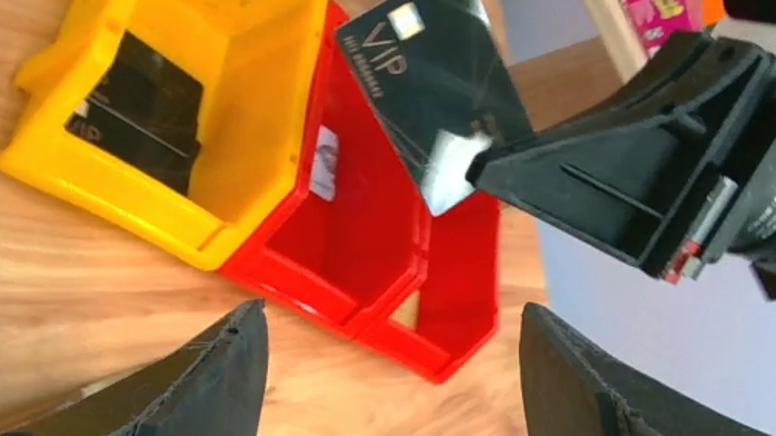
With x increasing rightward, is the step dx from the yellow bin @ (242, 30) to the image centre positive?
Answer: Yes.
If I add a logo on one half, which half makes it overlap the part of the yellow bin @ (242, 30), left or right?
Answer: Left.
